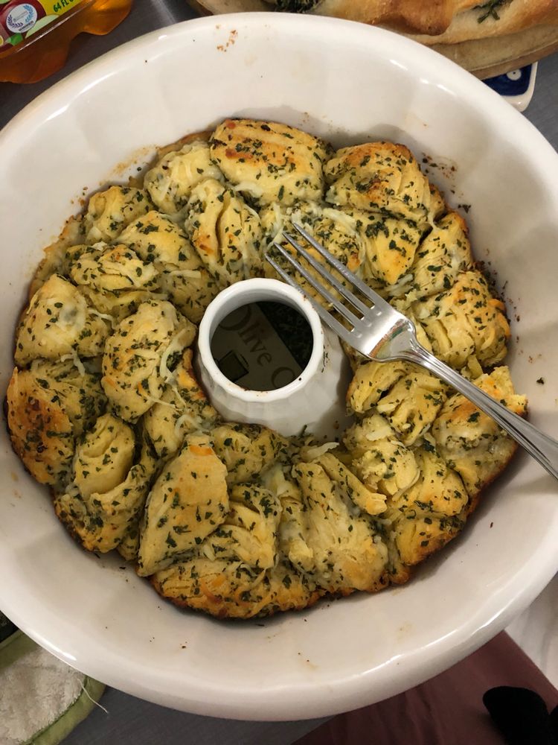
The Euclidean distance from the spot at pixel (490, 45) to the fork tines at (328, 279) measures 15.8 cm.
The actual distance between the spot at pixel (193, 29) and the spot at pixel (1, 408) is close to 17.9 cm.
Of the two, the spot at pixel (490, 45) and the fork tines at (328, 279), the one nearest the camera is the fork tines at (328, 279).
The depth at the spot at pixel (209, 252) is 41.4 cm.
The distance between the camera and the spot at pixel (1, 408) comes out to 41.3 cm.
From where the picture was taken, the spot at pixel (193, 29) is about 40.6 cm away.
